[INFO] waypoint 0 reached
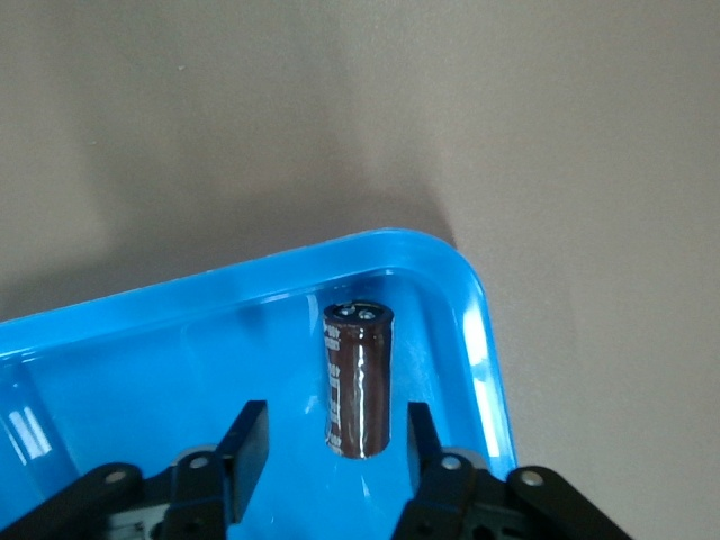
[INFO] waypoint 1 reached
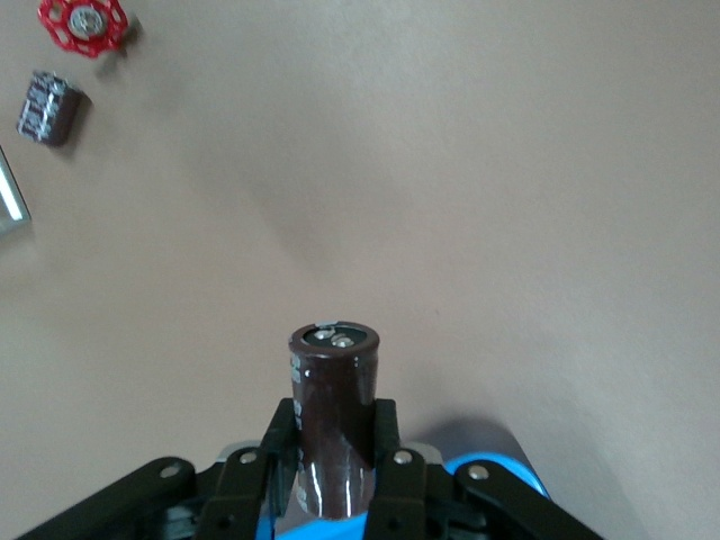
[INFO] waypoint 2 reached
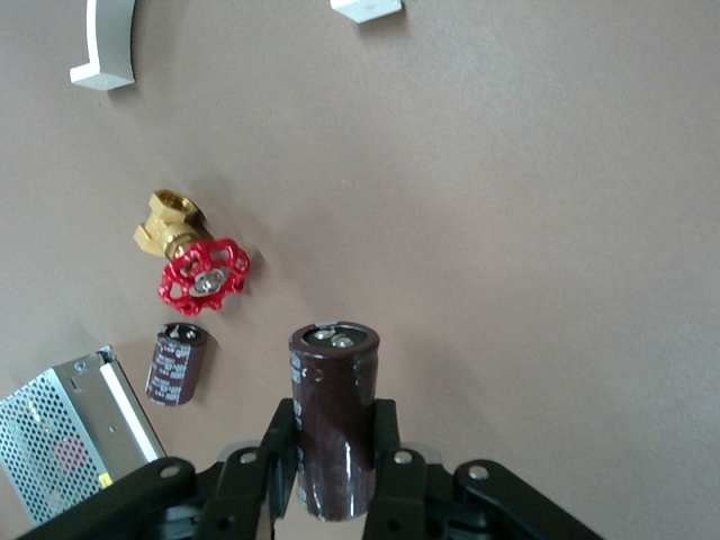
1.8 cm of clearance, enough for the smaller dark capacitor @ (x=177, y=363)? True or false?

False.

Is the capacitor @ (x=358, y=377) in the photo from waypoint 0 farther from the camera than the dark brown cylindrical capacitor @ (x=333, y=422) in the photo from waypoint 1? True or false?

True.

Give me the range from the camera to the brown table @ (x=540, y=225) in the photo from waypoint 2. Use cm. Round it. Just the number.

20

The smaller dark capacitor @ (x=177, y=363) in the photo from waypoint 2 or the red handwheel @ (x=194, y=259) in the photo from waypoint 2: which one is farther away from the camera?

smaller dark capacitor

